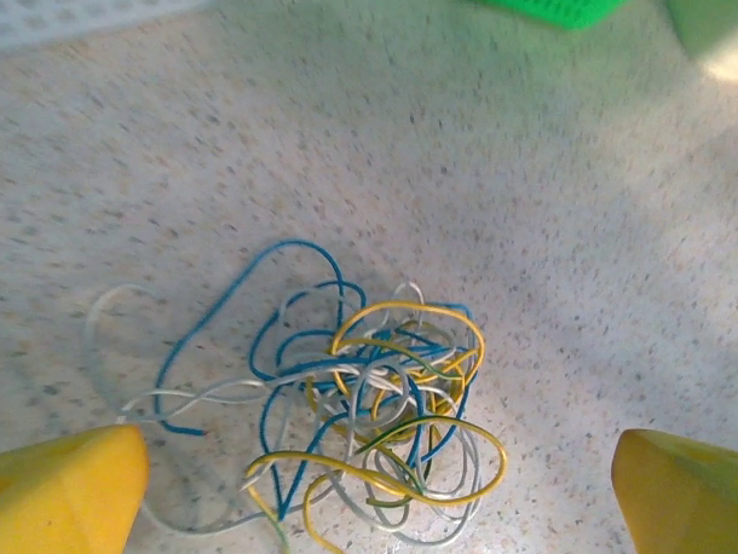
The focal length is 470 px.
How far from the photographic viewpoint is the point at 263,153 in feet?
0.68

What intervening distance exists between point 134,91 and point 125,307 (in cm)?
9.4

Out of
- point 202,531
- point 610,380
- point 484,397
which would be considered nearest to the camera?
point 202,531

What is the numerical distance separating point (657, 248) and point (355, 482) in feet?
0.72

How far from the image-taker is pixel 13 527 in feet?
0.20

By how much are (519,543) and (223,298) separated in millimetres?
154

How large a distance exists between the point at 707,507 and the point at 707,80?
0.39m

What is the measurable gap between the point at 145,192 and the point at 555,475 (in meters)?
0.21

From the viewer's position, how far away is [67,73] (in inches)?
7.52

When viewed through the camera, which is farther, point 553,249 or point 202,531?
point 553,249

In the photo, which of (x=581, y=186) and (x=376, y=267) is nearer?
(x=376, y=267)

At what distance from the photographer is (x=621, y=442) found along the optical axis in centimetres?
9.1

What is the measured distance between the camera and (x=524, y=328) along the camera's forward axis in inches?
8.78

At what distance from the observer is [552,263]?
0.24 metres

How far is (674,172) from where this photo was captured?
299 millimetres

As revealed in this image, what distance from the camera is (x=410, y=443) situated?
0.611 feet

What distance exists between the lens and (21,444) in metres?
0.15

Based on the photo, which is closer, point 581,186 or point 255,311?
point 255,311

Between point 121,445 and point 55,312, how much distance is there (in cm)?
10.1

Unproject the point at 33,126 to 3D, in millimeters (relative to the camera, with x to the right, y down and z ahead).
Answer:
(-129, -58, 180)

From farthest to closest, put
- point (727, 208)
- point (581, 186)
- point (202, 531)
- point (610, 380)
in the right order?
point (727, 208) > point (581, 186) > point (610, 380) > point (202, 531)

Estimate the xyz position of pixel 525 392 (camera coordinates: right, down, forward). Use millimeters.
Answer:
(71, 52, 212)

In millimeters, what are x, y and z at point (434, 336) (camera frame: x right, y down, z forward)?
(29, 26, 207)
